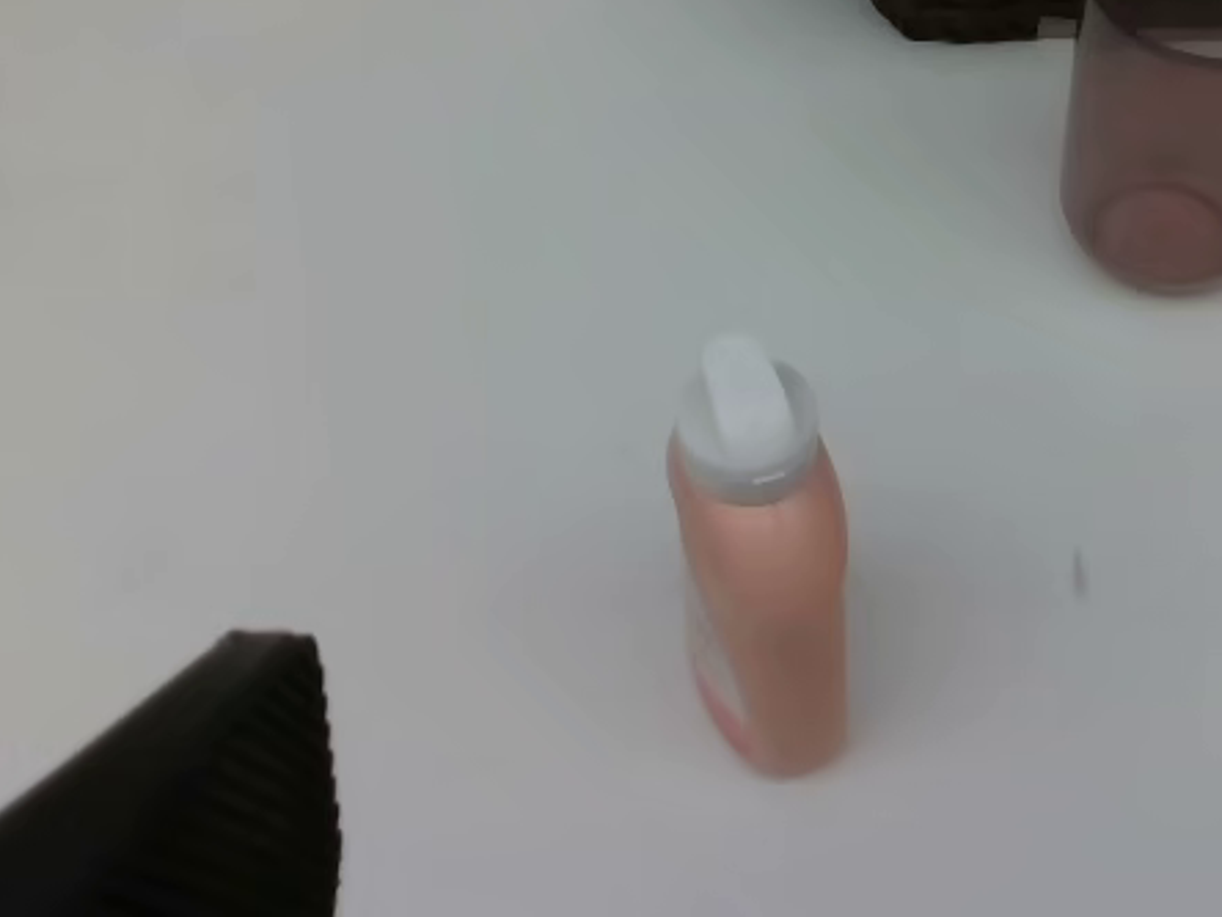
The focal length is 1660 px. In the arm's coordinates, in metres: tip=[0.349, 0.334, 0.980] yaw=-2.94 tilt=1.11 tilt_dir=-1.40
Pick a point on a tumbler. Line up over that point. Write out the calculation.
Tumbler: pixel (1204, 89)
Where the gripper would land: below the image
Gap right in the image ~ 0.106 m
Gap up in the image ~ 0.235 m
Image right, in the arm's axes = (cos(yaw), sin(yaw)) = (cos(-2.94), sin(-2.94)) = (-0.980, -0.200)
Image up, in the arm's axes = (-sin(yaw), cos(yaw)) = (0.200, -0.980)
Move = gap right * image right + gap up * image up = 0.106 * (-0.980, -0.200) + 0.235 * (0.200, -0.980) = (-0.057, -0.252) m
Target = tip + move = (0.349, 0.334) + (-0.057, -0.252) = (0.292, 0.082) m
Length of the move = sqrt((-0.057)**2 + (-0.252)**2) = 0.258 m
Lined up before the move (within 0.02 m)? 0.258 >= 0.02, so no
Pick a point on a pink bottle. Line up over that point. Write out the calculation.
Pink bottle: pixel (760, 554)
Where the gripper would land: below the image
Gap right in the image ~ 0.000 m
Gap up in the image ~ 0.106 m
Image right, in the arm's axes = (cos(yaw), sin(yaw)) = (cos(-2.94), sin(-2.94)) = (-0.980, -0.200)
Image up, in the arm's axes = (-sin(yaw), cos(yaw)) = (0.200, -0.980)
Move = gap right * image right + gap up * image up = 0.000 * (-0.980, -0.200) + 0.106 * (0.200, -0.980) = (0.021, -0.104) m
Target = tip + move = (0.349, 0.334) + (0.021, -0.104) = (0.370, 0.230) m
Length of the move = sqrt(0.021**2 + (-0.104)**2) = 0.106 m
Lined up before the move (within 0.02 m)? 0.106 >= 0.02, so no
